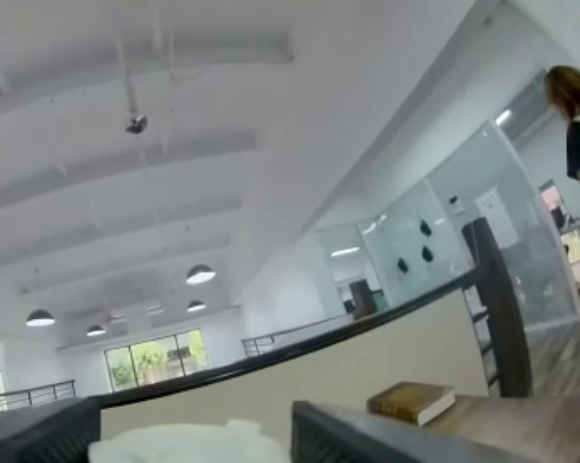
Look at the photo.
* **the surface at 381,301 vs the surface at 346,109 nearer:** the surface at 346,109
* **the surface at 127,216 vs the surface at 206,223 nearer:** the surface at 127,216
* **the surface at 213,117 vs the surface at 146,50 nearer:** the surface at 146,50
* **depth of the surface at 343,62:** 6.8 ft
